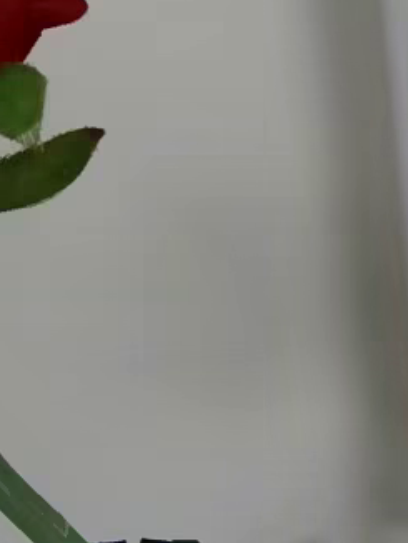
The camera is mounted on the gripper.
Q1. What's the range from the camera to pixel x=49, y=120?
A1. about 248 mm

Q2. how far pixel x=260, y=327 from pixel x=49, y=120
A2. about 119 mm

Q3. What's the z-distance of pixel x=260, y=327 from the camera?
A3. about 275 mm

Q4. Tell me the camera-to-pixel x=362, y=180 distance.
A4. about 266 mm

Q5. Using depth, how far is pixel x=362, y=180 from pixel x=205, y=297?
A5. about 77 mm

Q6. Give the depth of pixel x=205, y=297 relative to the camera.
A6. about 270 mm

